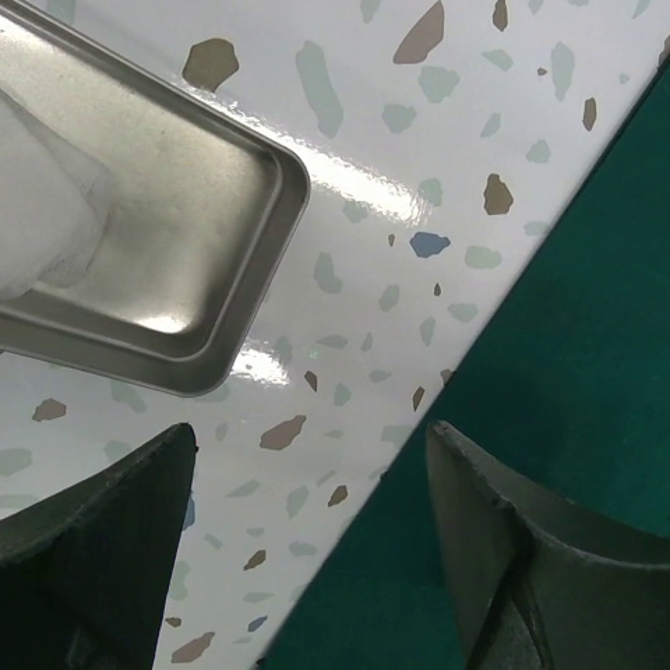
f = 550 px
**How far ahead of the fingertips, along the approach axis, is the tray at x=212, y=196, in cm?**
8.4 cm along the approach axis.

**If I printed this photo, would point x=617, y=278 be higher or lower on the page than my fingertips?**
In the photo, point x=617, y=278 appears higher than the fingertips.

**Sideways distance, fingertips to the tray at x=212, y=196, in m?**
Probably 0.036 m to the left.

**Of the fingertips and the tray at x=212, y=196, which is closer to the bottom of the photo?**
The fingertips are closer to the bottom edge than the tray at x=212, y=196.

